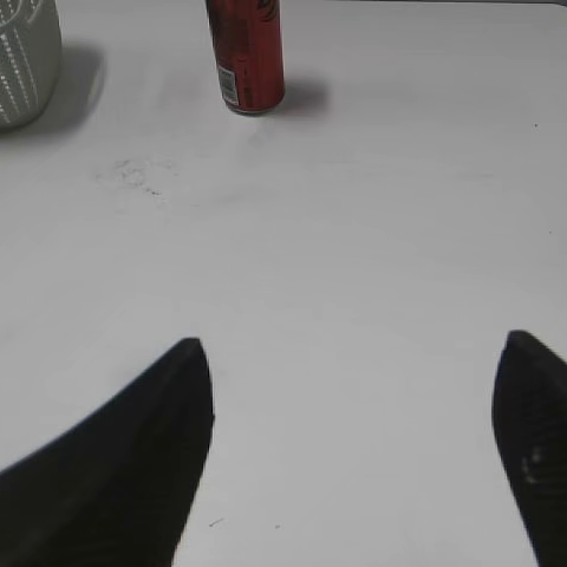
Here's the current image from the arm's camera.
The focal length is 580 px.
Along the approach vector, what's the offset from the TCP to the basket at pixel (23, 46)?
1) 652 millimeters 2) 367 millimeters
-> 2) 367 millimeters
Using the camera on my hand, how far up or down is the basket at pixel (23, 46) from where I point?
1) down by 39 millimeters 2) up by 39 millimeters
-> 2) up by 39 millimeters
